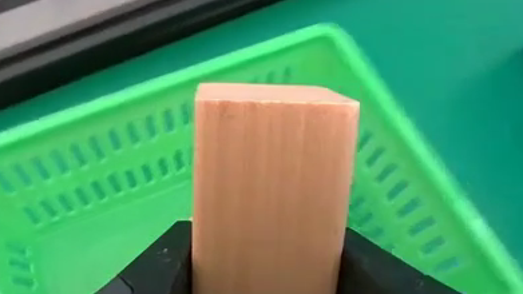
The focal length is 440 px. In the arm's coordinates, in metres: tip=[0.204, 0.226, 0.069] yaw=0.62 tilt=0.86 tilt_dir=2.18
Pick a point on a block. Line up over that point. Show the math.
Block: at (277, 130)
Spot straight below the gripper: (253, 248)
Offset right in the image ~ 0.002 m
Offset up in the image ~ 0.007 m
Image right, in the arm's axes = (cos(yaw), sin(yaw)) = (cos(0.62), sin(0.62)) = (0.814, 0.581)
Image up, in the arm's axes = (-sin(yaw), cos(yaw)) = (-0.581, 0.814)
Move = offset right * image right + offset up * image up = 0.002 * (0.814, 0.581) + 0.007 * (-0.581, 0.814) = (-0.002, 0.007) m
Goal = tip + move = (0.204, 0.226) + (-0.002, 0.007) = (0.202, 0.233) m
Distance to move = sqrt((-0.002)**2 + 0.007**2) = 0.007 m
Lined up before the move (within 0.02 m)? 0.007 < 0.02, so yes
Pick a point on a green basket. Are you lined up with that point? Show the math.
Green basket: at (54, 197)
Spot straight below the gripper: (253, 248)
Offset right in the image ~ -0.071 m
Offset up in the image ~ 0.036 m
Image right, in the arm's axes = (cos(yaw), sin(yaw)) = (cos(0.62), sin(0.62)) = (0.814, 0.581)
Image up, in the arm's axes = (-sin(yaw), cos(yaw)) = (-0.581, 0.814)
Move = offset right * image right + offset up * image up = -0.071 * (0.814, 0.581) + 0.036 * (-0.581, 0.814) = (-0.079, -0.012) m
Goal = tip + move = (0.204, 0.226) + (-0.079, -0.012) = (0.125, 0.214) m
Distance to move = sqrt((-0.079)**2 + (-0.012)**2) = 0.080 m
Lined up (within 0.02 m)? 0.080 >= 0.02, so no
